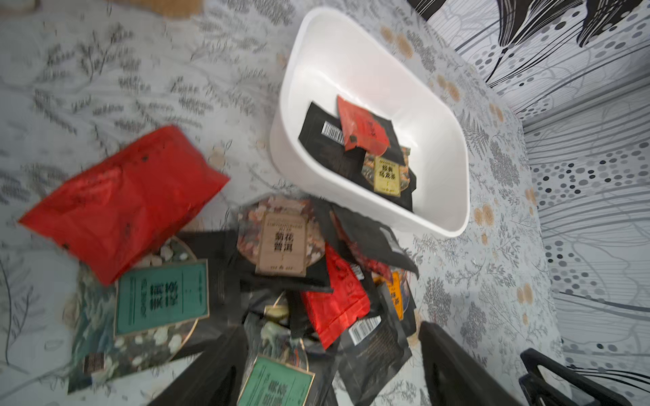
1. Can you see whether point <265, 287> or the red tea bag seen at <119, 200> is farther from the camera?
Point <265, 287>
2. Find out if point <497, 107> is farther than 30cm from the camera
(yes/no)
Yes
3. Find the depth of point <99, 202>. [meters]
~0.133m
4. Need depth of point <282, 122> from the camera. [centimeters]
~15.9cm
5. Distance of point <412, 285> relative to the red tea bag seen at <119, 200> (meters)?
~0.293m
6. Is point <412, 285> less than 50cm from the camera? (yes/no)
Yes
